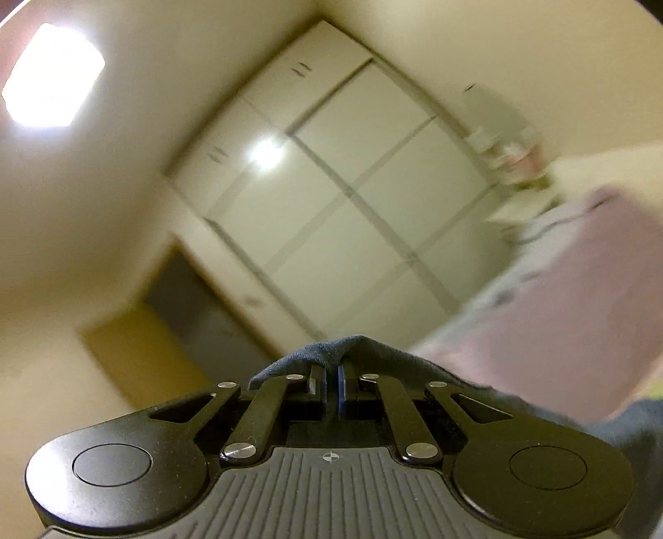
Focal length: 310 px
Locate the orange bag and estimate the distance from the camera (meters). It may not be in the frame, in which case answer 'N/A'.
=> N/A
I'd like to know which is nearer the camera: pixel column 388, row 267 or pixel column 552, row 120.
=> pixel column 552, row 120
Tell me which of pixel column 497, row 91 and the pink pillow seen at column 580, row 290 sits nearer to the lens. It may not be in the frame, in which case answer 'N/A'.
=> pink pillow seen at column 580, row 290
